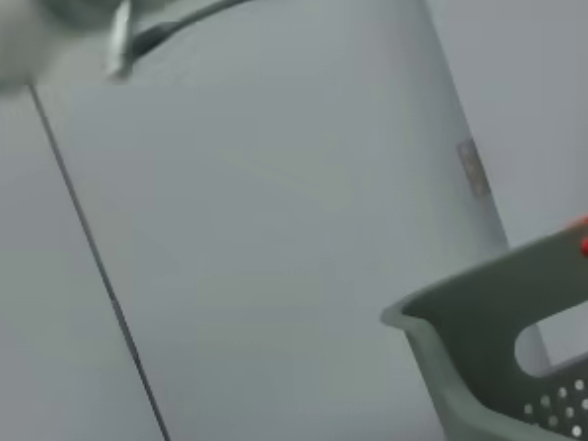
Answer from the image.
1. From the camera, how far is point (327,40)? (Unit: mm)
903
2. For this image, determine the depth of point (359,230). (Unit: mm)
919
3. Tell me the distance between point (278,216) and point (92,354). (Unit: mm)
173
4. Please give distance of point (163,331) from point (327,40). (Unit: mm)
249
